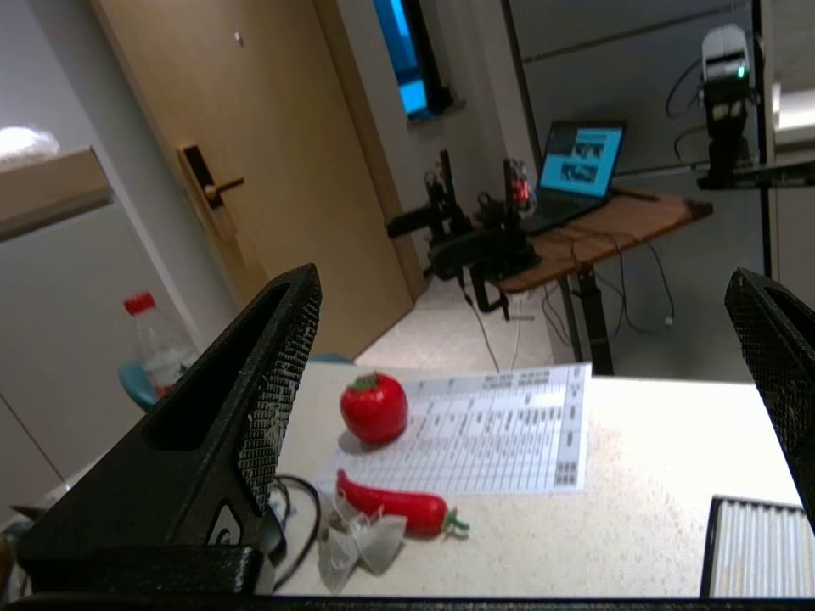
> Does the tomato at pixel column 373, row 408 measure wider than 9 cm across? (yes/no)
No.
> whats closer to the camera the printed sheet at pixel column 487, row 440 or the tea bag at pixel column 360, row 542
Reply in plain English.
Of the printed sheet at pixel column 487, row 440 and the tea bag at pixel column 360, row 542, the shallower in depth is the tea bag.
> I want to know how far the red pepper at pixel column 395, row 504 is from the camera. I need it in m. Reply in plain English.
From where the picture was taken, the red pepper at pixel column 395, row 504 is about 0.494 m away.
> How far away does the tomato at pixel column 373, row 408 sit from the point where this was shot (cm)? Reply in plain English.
The tomato at pixel column 373, row 408 is at a depth of 60.8 cm.
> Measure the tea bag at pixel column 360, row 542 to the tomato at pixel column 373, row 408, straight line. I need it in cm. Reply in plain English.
Straight-line distance, the tea bag at pixel column 360, row 542 to the tomato at pixel column 373, row 408: 16.5 cm.
